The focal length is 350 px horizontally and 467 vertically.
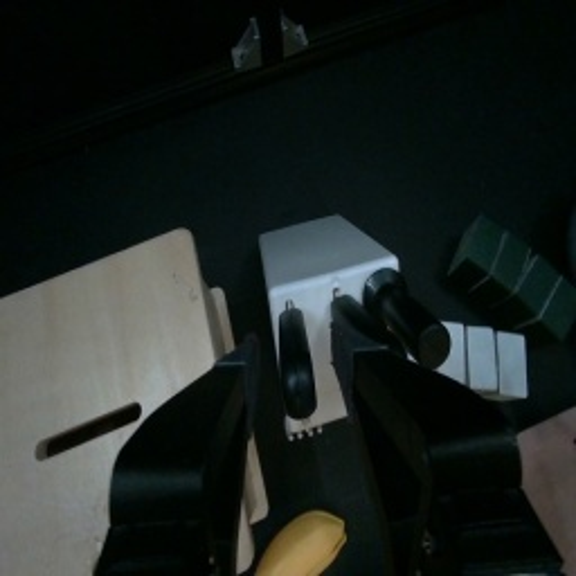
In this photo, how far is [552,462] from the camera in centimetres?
28.2

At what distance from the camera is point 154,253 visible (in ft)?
0.695

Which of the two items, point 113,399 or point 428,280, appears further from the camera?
point 428,280

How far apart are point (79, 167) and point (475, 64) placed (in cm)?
41.1

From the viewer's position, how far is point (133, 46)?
306 mm

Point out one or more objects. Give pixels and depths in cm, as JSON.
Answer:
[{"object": "white box", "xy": [313, 282], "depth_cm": 18.2}]

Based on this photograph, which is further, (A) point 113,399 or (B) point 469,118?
(B) point 469,118

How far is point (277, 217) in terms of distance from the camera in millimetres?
332

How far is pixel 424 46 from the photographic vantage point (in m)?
0.367

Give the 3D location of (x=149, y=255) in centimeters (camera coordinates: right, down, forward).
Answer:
(-8.3, -1.6, 21.2)

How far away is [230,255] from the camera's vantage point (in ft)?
1.068

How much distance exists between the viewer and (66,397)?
19.5 centimetres

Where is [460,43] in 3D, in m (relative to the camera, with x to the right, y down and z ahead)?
(0.181, -0.195, 0.367)

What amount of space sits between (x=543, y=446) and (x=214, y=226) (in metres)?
0.314

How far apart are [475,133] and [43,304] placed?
14.86 inches

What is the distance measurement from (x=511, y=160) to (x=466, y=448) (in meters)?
0.343

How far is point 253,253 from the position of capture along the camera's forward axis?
0.325 meters

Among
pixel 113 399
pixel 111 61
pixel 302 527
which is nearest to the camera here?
pixel 113 399
